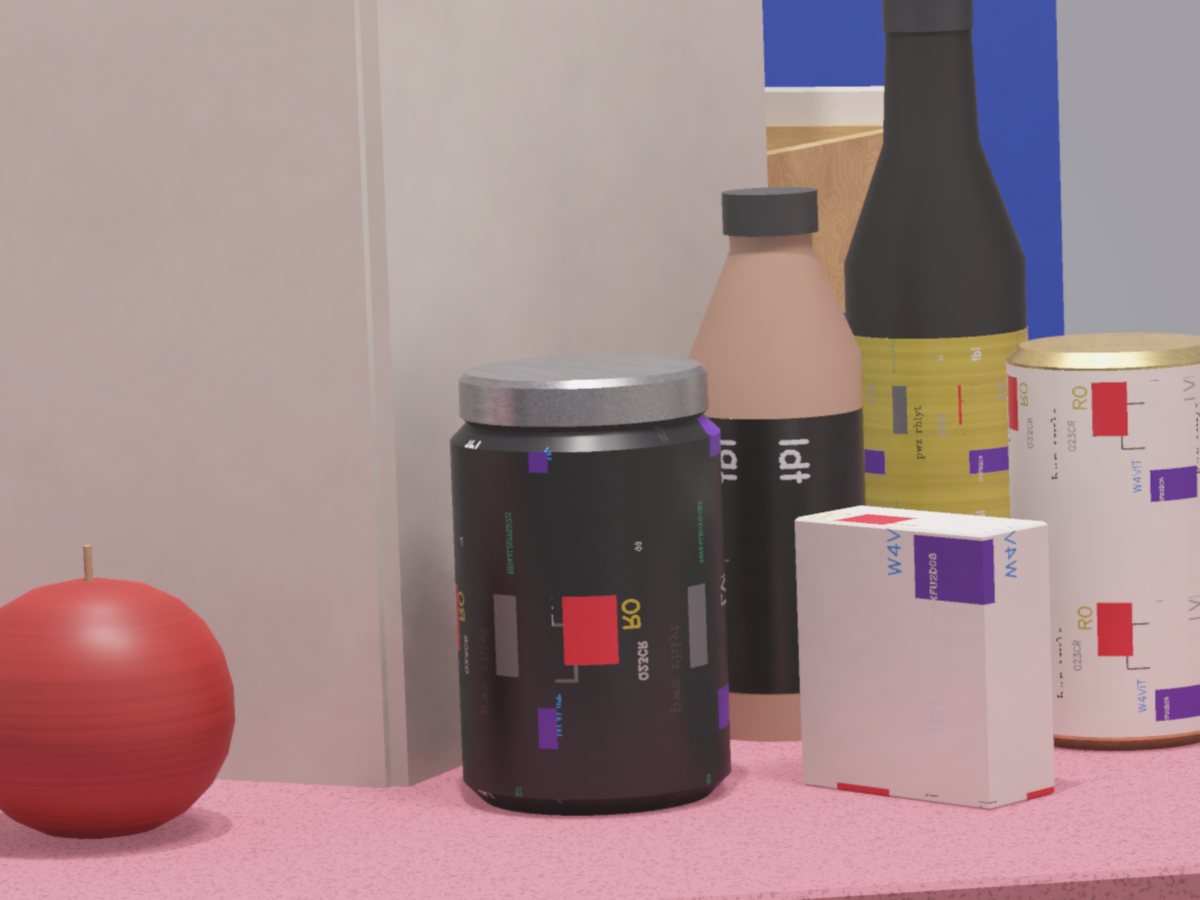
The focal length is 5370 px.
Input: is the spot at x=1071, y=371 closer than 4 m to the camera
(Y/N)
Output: Y.
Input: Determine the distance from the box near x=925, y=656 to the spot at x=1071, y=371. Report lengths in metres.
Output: 0.1
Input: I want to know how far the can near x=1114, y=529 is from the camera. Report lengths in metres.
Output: 1.6
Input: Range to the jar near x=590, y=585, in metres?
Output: 1.6
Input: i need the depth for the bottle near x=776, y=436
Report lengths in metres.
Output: 1.7
